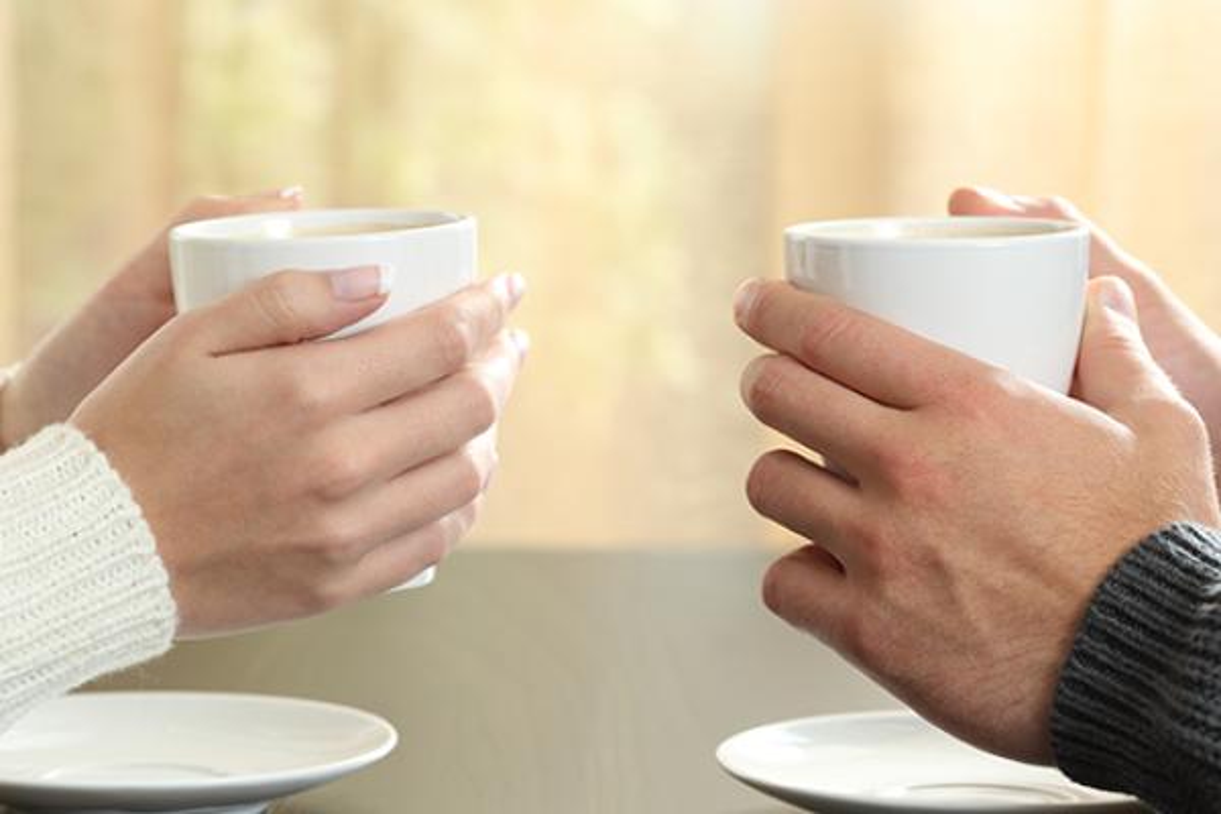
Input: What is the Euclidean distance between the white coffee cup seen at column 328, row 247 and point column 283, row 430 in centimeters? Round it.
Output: 5
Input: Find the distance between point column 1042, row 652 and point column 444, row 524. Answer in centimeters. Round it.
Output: 19
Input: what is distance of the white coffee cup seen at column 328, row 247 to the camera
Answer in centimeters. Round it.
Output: 91
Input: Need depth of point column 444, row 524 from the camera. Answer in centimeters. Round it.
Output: 97
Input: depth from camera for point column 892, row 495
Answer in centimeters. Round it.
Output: 89
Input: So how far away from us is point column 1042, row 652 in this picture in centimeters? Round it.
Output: 88
